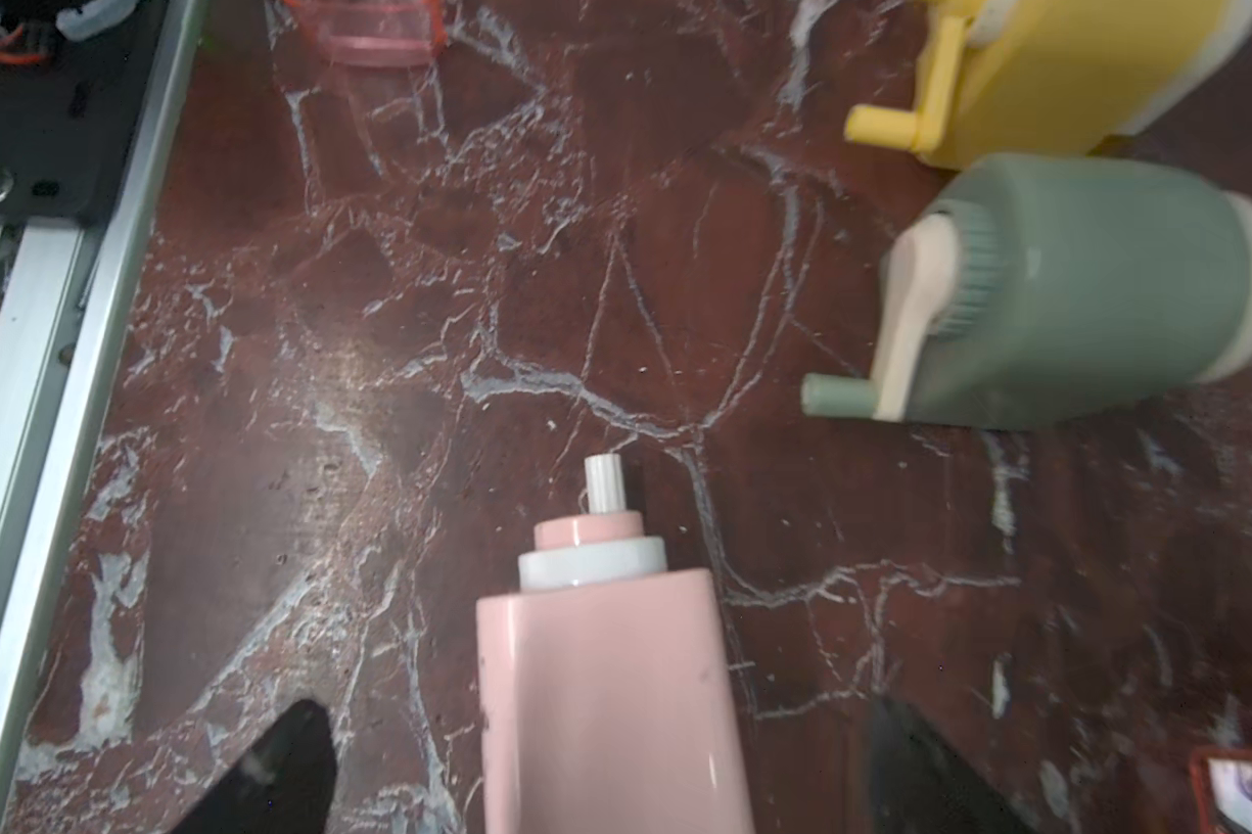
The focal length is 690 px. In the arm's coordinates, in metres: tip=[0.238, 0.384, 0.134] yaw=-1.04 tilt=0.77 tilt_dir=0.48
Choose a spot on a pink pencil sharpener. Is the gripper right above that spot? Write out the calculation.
Pink pencil sharpener: at (611, 746)
Spot straight below the gripper: (585, 681)
Error right in the image ≈ 0.006 m
Error up in the image ≈ -0.011 m
Image right, in the arm's axes = (cos(yaw), sin(yaw)) = (cos(-1.04), sin(-1.04)) = (0.506, -0.862)
Image up, in the arm's axes = (-sin(yaw), cos(yaw)) = (0.862, 0.506)
Move = error right * image right + error up * image up = 0.006 * (0.506, -0.862) + (-0.011) * (0.862, 0.506) = (-0.006, -0.011) m
Target = tip + move = (0.238, 0.384) + (-0.006, -0.011) = (0.232, 0.373) m
Length of the move = sqrt((-0.006)^2 + (-0.011)^2) = 0.013 m
Lined up (within 0.02 m)? 0.013 < 0.02, so yes
